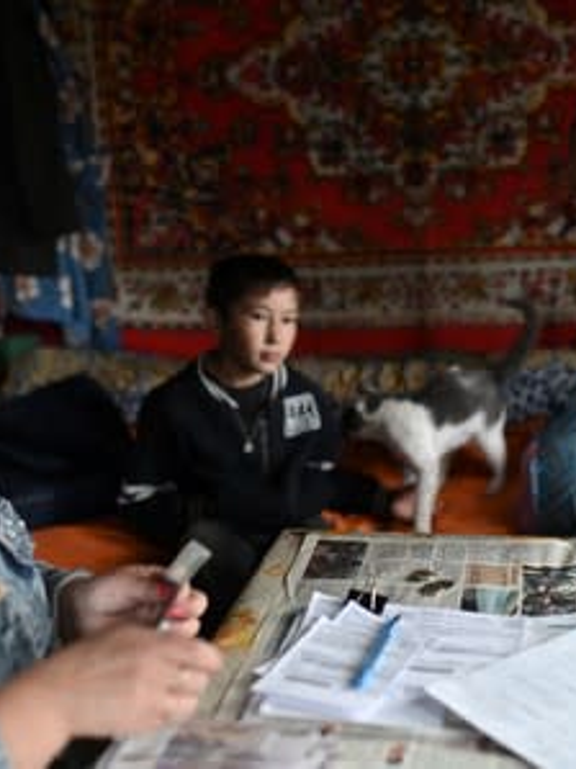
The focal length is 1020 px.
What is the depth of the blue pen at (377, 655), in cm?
93.8
